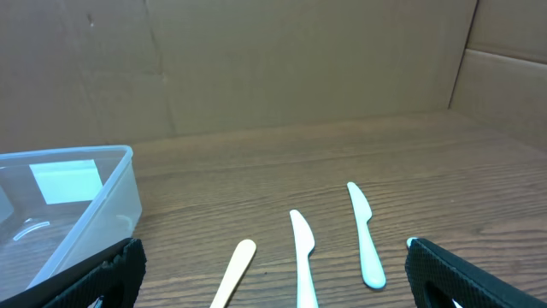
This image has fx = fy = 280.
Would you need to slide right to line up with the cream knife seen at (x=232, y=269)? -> no
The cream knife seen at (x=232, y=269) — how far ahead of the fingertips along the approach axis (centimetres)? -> roughly 14.6 cm
